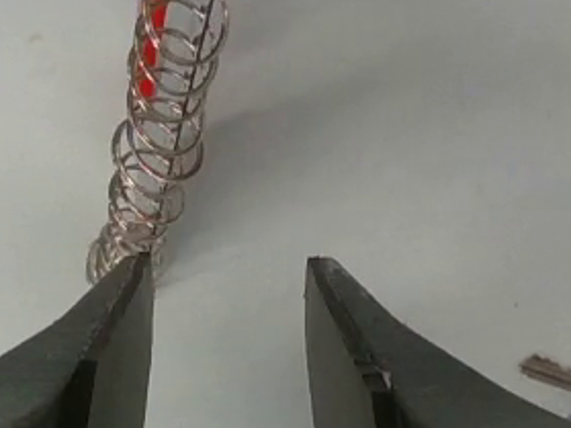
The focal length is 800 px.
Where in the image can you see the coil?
(166, 121)

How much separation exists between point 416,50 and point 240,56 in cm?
6.4

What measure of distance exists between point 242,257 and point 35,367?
0.175 meters

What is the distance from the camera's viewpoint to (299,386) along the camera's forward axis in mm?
257

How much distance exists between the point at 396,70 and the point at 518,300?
9.0 cm

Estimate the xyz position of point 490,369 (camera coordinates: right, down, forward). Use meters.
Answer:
(0.065, 0.050, 0.263)

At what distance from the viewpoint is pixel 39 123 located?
10.81 inches

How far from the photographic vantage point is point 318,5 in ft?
0.966

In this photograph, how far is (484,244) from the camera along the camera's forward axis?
0.899 feet

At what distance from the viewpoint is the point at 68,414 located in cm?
8.0

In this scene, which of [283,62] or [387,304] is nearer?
[387,304]

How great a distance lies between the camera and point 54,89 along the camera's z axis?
279 mm

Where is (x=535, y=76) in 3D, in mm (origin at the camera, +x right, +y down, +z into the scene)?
(90, -50, 293)

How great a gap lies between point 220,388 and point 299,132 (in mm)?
91

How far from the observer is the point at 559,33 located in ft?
0.978

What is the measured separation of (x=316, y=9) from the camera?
0.964 feet
